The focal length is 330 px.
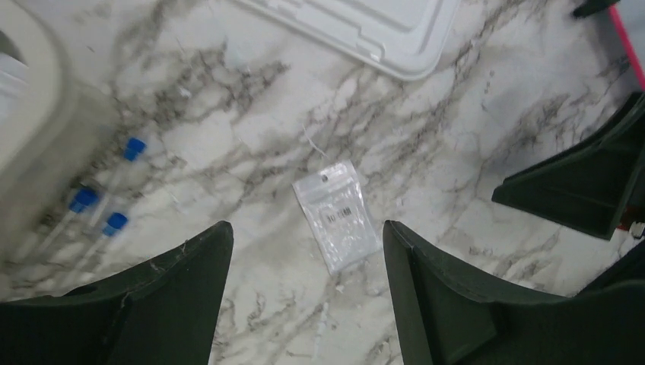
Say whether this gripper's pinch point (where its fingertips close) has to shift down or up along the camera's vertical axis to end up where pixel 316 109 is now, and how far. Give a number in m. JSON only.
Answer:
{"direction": "up", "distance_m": 0.088}

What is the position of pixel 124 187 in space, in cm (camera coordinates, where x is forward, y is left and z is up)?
(26.8, 16.5, -0.1)

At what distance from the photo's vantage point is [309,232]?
305 millimetres

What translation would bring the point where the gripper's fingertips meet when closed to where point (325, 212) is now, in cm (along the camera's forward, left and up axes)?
(15.8, -0.7, -0.5)

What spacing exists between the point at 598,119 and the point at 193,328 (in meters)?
0.458

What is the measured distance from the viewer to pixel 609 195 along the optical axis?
226 millimetres

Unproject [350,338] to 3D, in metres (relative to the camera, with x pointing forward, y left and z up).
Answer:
(0.322, -0.024, -0.149)

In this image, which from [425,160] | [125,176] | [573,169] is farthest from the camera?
[425,160]

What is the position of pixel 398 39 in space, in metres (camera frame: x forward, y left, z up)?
(0.299, -0.066, 0.134)

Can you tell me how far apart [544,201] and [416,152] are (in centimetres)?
11.6

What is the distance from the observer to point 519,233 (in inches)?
14.06

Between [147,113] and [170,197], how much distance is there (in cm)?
7.1

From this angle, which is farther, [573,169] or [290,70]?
[290,70]

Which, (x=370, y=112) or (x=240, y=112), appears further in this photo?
(x=370, y=112)

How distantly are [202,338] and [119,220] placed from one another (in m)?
0.199

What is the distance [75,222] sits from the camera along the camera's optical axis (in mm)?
262

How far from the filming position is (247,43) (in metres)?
0.282

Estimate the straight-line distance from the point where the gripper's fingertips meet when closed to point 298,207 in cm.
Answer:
15.3

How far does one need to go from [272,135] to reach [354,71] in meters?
0.096

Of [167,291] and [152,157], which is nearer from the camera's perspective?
[167,291]

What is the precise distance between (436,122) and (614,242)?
0.274 meters

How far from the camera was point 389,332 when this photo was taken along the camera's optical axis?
331mm

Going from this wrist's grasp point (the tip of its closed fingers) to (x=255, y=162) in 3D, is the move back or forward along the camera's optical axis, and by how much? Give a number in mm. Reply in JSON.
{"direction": "forward", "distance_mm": 141}

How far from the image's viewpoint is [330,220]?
309mm

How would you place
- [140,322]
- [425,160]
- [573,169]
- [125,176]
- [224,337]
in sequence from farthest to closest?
[425,160] > [224,337] > [125,176] > [573,169] > [140,322]

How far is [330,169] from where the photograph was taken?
1.000 ft

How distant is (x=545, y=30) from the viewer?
0.347m
